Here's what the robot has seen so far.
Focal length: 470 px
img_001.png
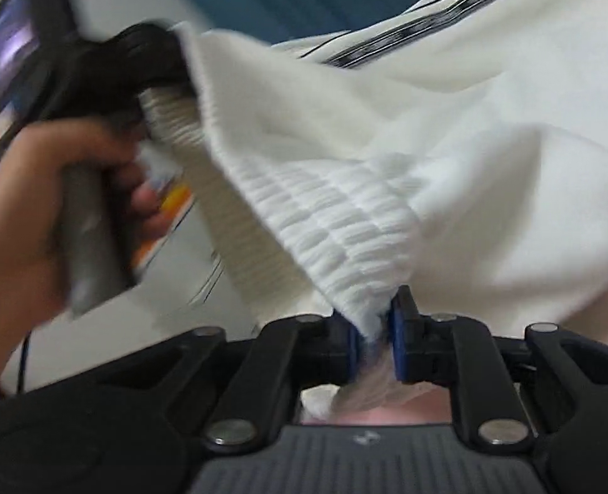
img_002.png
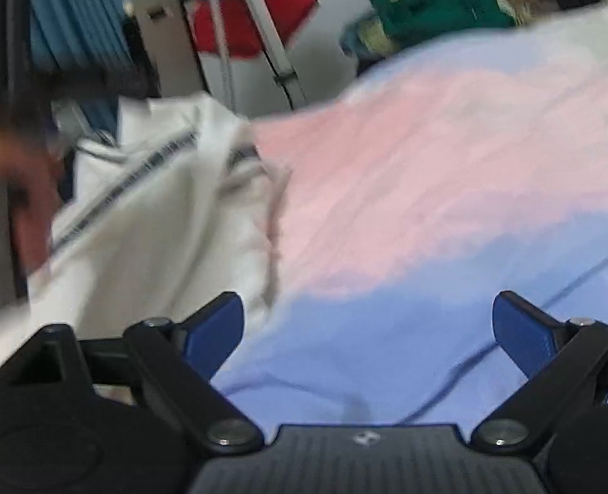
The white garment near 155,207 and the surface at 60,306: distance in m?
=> 0.15m
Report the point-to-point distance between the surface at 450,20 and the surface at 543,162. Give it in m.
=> 0.95m
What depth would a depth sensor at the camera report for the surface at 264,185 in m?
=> 0.45m
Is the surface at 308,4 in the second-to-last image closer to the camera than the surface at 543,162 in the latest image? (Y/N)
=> N
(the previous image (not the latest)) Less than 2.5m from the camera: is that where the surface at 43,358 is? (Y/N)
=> Y
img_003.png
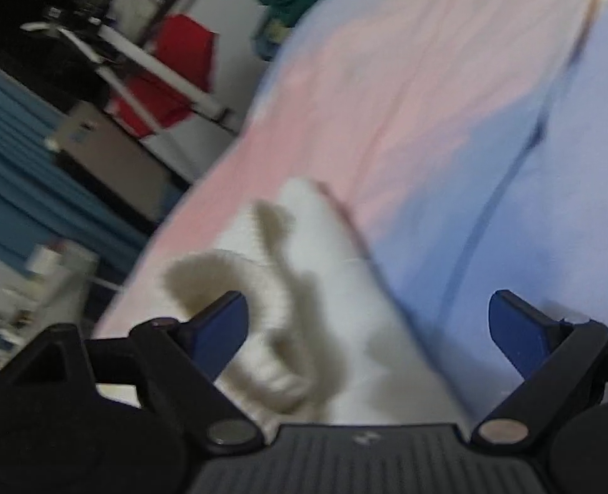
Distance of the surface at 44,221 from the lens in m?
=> 1.92m
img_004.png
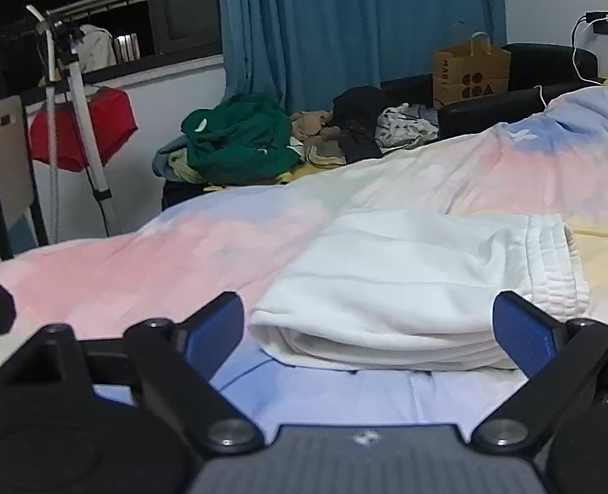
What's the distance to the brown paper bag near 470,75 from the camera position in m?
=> 1.82m
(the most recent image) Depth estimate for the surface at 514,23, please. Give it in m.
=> 1.95m
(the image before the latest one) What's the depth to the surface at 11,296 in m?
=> 1.75m
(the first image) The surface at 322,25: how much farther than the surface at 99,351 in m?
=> 0.44m
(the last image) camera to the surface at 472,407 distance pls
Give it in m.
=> 0.37m
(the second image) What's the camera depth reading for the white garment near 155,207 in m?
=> 0.39m
